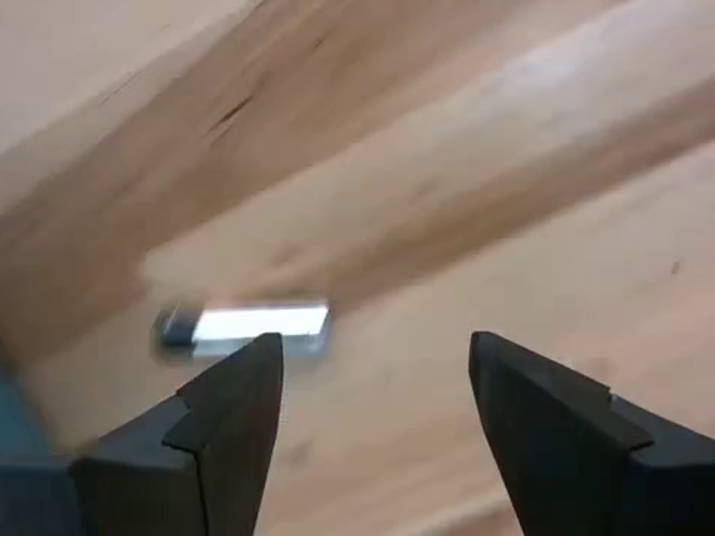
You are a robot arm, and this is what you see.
Question: Does the small silvery cylindrical battery appear on the right-hand side relative to the gripper? Write 1 for yes and 0 for no.
Answer: 0

Question: How far does the hand have to reach forward to get level with the small silvery cylindrical battery (meters)?
Answer: 0.04 m

